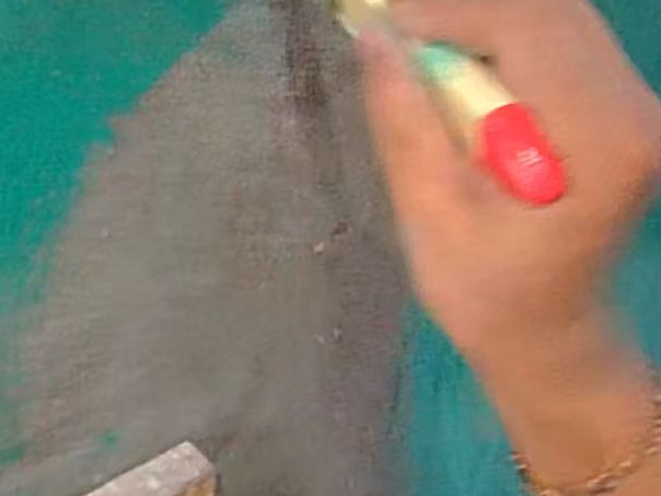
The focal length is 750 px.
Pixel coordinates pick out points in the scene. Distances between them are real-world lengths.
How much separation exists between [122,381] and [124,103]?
13.4 cm

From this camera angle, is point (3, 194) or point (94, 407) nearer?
point (3, 194)

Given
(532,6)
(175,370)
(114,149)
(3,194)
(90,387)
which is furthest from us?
(175,370)

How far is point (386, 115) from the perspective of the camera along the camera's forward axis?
0.212m

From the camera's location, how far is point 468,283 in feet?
0.697

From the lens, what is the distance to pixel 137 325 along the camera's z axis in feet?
1.170

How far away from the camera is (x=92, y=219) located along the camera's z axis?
1.041 feet

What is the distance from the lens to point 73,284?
32.3cm

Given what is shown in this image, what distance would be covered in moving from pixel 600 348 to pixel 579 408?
0.019 m

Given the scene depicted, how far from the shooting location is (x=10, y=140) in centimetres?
27.4

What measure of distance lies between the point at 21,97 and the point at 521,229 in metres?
0.186

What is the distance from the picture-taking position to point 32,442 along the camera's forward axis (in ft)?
1.105

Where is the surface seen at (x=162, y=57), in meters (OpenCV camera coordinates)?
(-0.071, -0.081, 0.311)

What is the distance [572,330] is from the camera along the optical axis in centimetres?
21.0

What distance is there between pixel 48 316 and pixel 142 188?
65 millimetres

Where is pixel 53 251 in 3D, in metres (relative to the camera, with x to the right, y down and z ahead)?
(-0.113, 0.000, 0.309)

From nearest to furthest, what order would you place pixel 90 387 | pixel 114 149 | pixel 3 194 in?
1. pixel 3 194
2. pixel 114 149
3. pixel 90 387

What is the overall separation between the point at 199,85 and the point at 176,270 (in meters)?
0.089

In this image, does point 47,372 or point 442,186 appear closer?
point 442,186

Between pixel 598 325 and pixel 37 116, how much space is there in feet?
0.682

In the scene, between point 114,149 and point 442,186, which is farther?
point 114,149

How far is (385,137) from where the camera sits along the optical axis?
212mm

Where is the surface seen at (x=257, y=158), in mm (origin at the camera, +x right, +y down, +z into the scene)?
(-37, -46, 377)
